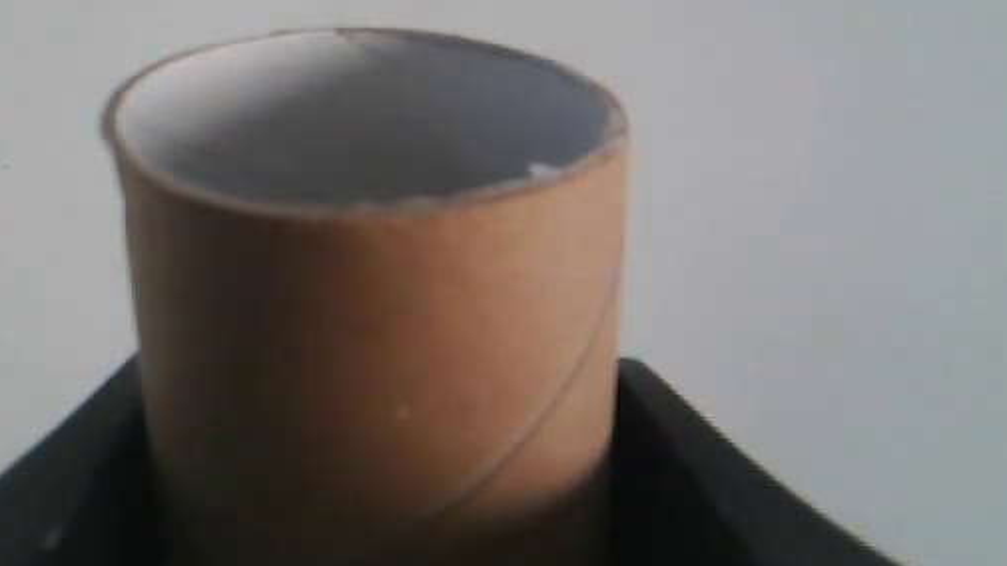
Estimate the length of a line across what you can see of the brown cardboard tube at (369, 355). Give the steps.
True span ≈ 4.5 cm
Edge pixels: (140, 355), (615, 355)
Span in the image = 615 − 140 = 475 px
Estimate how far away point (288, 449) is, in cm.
8.0
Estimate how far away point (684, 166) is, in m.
0.542
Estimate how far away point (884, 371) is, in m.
0.540
